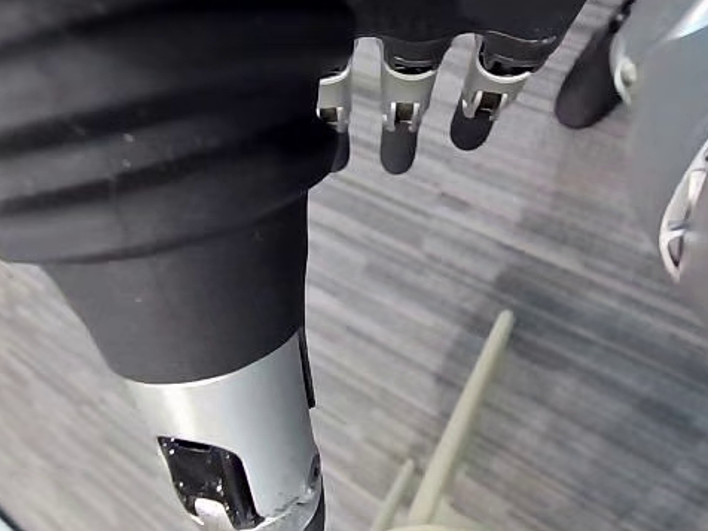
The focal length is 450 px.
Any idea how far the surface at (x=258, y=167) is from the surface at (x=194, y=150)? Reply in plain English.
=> roughly 0.9 cm
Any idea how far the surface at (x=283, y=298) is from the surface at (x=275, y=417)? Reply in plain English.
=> roughly 2.0 cm
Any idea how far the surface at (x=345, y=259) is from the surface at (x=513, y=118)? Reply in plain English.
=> roughly 35.3 cm
